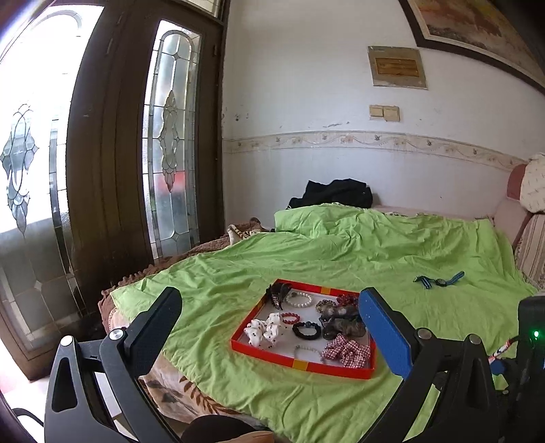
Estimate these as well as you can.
Question: quick check: the surface at (170,161) or the surface at (387,340) closer to cam?
Answer: the surface at (387,340)

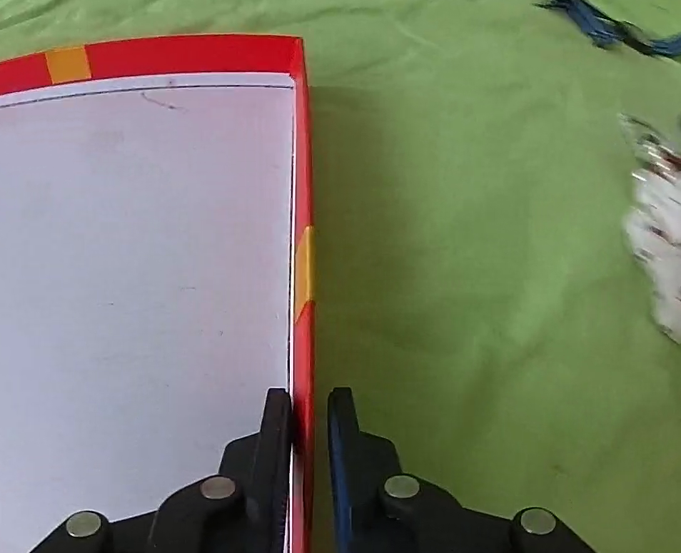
Question: quick check: the surface at (120,310) or the surface at (63,452) closer to cam?
Answer: the surface at (63,452)

